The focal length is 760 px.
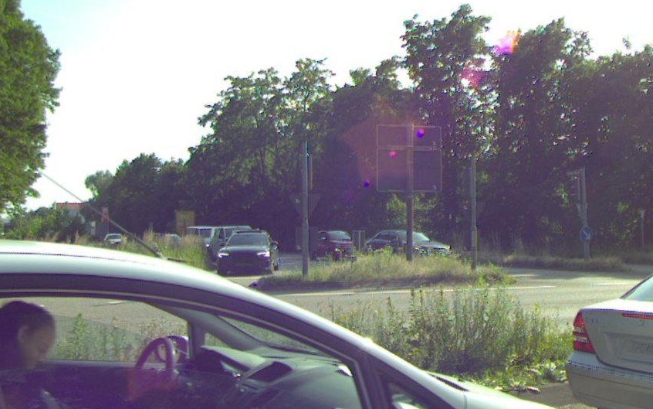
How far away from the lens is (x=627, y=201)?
49.4 metres

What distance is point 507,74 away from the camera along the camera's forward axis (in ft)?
158

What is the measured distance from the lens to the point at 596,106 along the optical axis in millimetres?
44901

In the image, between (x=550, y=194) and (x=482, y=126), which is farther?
(x=482, y=126)

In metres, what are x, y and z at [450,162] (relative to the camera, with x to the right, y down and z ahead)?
(8.25, -2.66, 51.19)

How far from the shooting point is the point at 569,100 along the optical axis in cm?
4557

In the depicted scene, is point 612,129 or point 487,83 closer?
point 612,129

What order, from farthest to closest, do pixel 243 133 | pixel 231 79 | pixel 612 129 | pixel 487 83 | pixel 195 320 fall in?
pixel 231 79
pixel 243 133
pixel 487 83
pixel 612 129
pixel 195 320

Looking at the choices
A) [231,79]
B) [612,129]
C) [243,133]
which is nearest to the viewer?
[612,129]

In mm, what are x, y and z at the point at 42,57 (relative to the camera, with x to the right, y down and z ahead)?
(-24629, -12187, 65526)

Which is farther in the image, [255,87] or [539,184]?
[255,87]

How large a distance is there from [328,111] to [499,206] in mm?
19096

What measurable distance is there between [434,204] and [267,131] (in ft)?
70.5

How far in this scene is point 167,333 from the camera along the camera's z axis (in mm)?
3350

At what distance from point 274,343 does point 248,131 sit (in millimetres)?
64701

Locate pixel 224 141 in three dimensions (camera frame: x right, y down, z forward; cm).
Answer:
(-907, -527, 6730)

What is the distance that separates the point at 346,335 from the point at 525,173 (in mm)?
50279

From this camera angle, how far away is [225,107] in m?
72.3

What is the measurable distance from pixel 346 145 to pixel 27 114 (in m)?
23.0

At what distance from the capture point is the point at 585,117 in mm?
47381

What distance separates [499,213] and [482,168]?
36.1ft

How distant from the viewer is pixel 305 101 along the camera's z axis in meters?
65.4

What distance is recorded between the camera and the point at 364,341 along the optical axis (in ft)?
7.62
